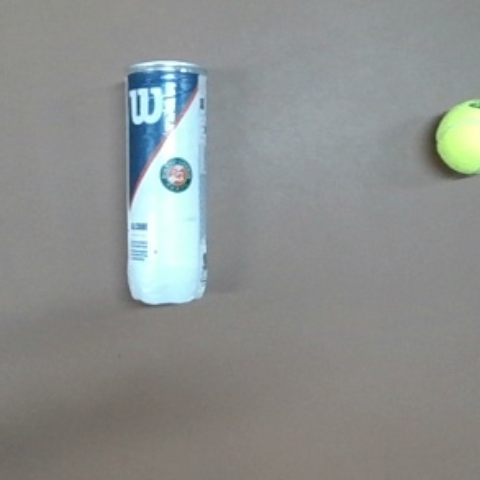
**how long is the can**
about 21.1 cm

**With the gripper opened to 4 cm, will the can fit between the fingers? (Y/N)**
N

